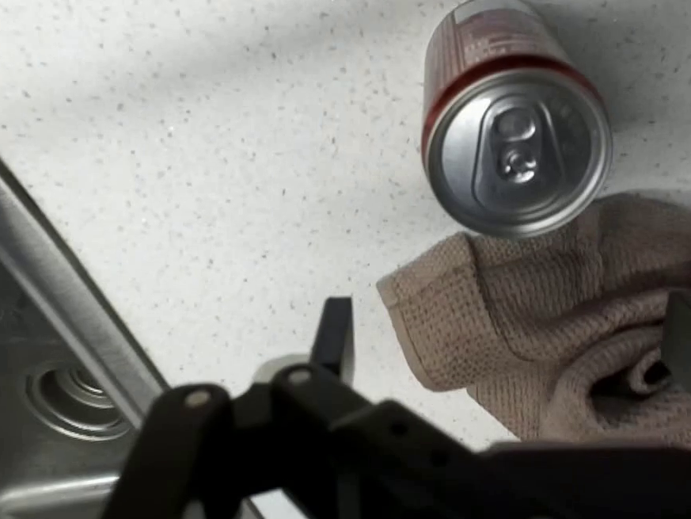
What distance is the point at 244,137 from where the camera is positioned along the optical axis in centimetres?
28.8

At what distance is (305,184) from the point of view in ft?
0.98

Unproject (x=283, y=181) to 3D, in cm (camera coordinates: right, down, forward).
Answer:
(-3.1, -4.0, 29.9)

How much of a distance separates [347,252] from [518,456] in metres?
0.23

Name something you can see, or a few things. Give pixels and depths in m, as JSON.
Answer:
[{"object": "can", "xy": [518, 143], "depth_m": 0.155}]

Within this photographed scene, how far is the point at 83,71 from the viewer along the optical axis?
0.28 m

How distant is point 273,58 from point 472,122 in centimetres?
13.8

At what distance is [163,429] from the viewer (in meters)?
0.10

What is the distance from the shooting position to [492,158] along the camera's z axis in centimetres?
15.9

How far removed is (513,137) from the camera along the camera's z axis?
15.4cm

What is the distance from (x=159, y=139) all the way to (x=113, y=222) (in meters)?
0.06

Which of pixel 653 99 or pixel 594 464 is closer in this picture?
pixel 594 464

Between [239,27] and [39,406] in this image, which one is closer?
[239,27]

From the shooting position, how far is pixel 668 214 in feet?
0.86

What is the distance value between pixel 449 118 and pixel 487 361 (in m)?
0.17

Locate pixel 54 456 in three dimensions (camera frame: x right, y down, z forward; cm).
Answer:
(-32.3, 22.0, 68.2)

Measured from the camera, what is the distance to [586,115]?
146 mm

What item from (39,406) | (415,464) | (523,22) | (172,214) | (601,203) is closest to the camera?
(415,464)
